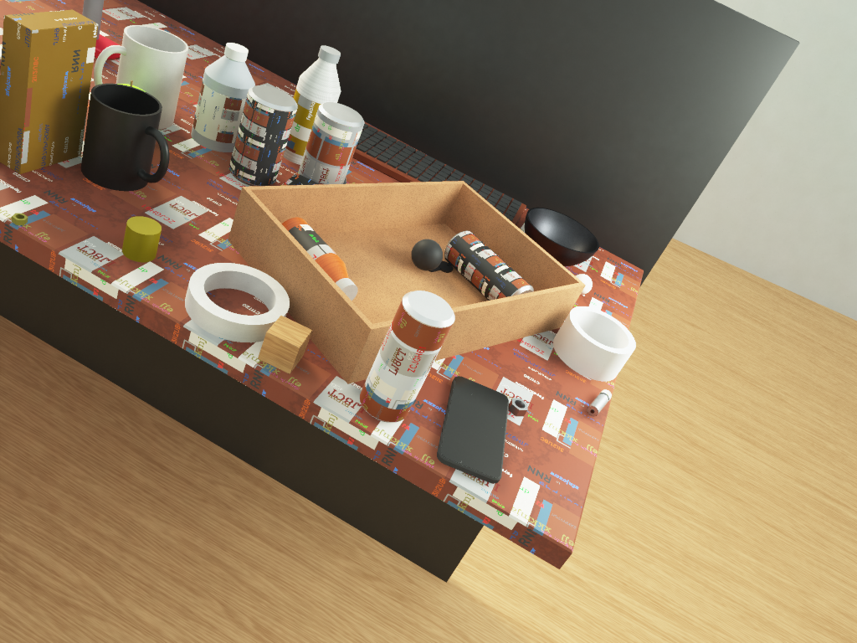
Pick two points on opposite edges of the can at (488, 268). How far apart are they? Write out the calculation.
Actual size ≈ 5.2 cm
Endpoints: (473, 285), (499, 257)
Size in pixels = sqrt((499 - 473)^2 + (285 - 257)^2) = 38 px
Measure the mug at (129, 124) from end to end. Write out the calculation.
Actual size ≈ 12.5 cm
Endpoints: (121, 190), (134, 88)
Size in pixels = sqrt((134 - 121)^2 + (190 - 88)^2) = 103 px
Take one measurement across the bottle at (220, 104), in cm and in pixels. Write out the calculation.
Actual size ≈ 14.9 cm
Endpoints: (206, 148), (240, 45)
Size in pixels = sqrt((240 - 206)^2 + (148 - 45)^2) = 108 px
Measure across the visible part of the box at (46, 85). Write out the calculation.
Actual size ≈ 17.2 cm
Endpoints: (41, 166), (51, 12)
Size in pixels = sqrt((51 - 41)^2 + (166 - 12)^2) = 154 px
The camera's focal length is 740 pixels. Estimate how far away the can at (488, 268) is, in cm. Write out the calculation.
Distance = focal length * actual size / size in pixels = 740 * 5.2 / 38 = 101.3 cm
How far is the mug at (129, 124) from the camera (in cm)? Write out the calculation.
Distance = focal length * actual size / size in pixels = 740 * 12.5 / 103 = 89.8 cm
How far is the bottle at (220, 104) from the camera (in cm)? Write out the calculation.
Distance = focal length * actual size / size in pixels = 740 * 14.9 / 108 = 102.1 cm
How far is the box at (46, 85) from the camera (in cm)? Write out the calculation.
Distance = focal length * actual size / size in pixels = 740 * 17.2 / 154 = 82.6 cm
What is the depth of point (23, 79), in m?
0.786
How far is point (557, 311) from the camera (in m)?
0.994
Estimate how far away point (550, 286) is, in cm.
103.0
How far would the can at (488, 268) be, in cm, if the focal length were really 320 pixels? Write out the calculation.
Distance = focal length * actual size / size in pixels = 320 * 5.2 / 38 = 43.8 cm
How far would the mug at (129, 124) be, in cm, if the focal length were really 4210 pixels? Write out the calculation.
Distance = focal length * actual size / size in pixels = 4210 * 12.5 / 103 = 510.9 cm
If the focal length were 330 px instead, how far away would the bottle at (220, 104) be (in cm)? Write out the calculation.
Distance = focal length * actual size / size in pixels = 330 * 14.9 / 108 = 45.5 cm
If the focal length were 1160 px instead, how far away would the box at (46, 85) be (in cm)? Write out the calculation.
Distance = focal length * actual size / size in pixels = 1160 * 17.2 / 154 = 129.6 cm
